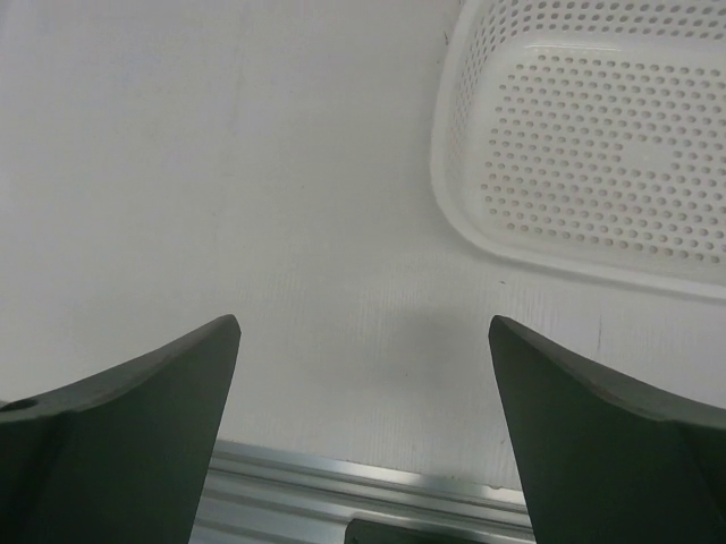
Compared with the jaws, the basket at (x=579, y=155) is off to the right.
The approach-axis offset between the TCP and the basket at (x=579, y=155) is 25.8 cm.
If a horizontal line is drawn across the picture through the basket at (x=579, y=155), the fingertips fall below it.
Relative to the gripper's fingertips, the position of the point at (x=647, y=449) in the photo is lower.
